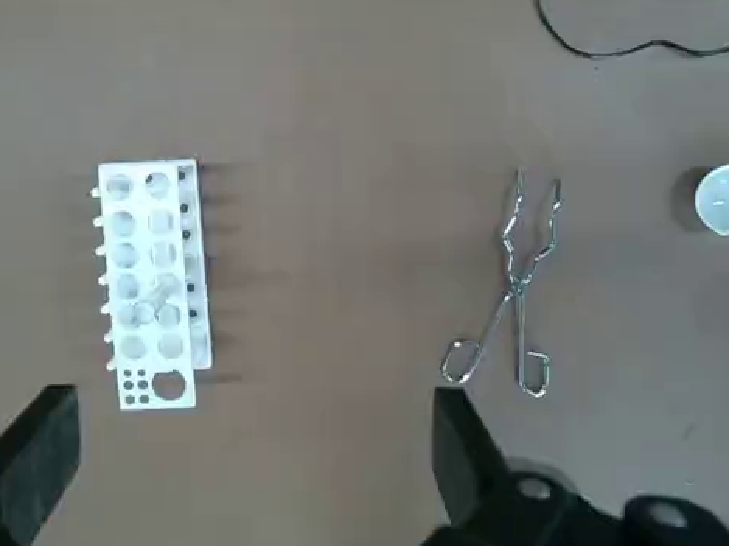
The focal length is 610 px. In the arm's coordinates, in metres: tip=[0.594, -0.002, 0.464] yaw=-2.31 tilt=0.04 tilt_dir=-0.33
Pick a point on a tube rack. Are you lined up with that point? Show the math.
Tube rack: pixel (151, 282)
Spot straight below the gripper: (299, 210)
Gap right in the image ≈ -0.128 m
Gap up in the image ≈ -0.054 m
Image right, in the arm's axes = (cos(yaw), sin(yaw)) = (cos(-2.31), sin(-2.31)) = (-0.674, -0.739)
Image up, in the arm's axes = (-sin(yaw), cos(yaw)) = (0.739, -0.674)
Move = gap right × image right + gap up × image up = -0.128 × (-0.674, -0.739) + (-0.054) × (0.739, -0.674) = (0.046, 0.131) m
Goal = tip + move = (0.594, -0.002) + (0.046, 0.131) = (0.640, 0.129) m
Length of the move = √(0.046² + 0.131²) = 0.139 m
Lined up (within 0.02 m)? 0.139 ≥ 0.02, so no
